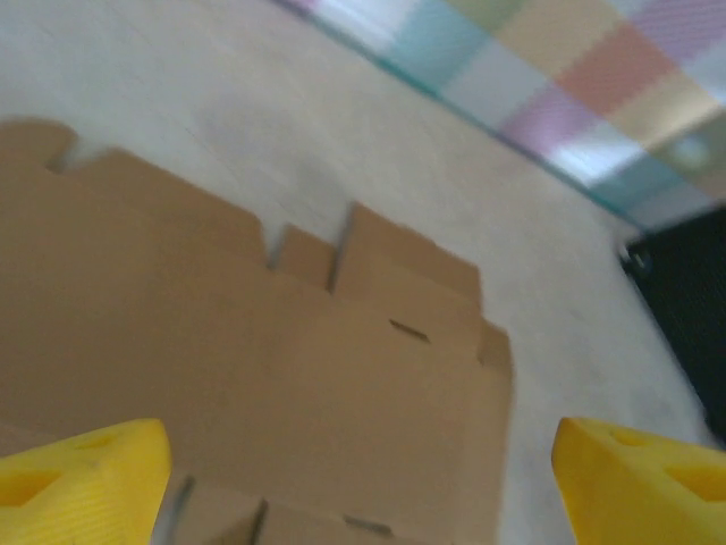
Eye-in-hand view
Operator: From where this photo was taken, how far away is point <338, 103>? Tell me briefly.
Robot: Depth: 437 mm.
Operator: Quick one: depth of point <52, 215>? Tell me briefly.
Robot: Maybe 281 mm.
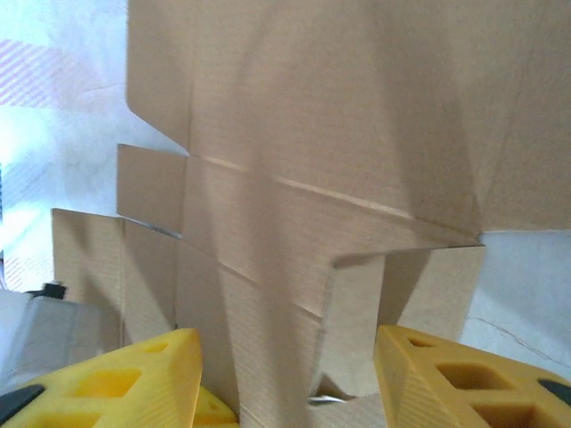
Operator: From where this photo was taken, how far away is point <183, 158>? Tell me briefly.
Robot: Depth: 192 mm.
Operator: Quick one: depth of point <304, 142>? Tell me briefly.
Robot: Maybe 139 mm.
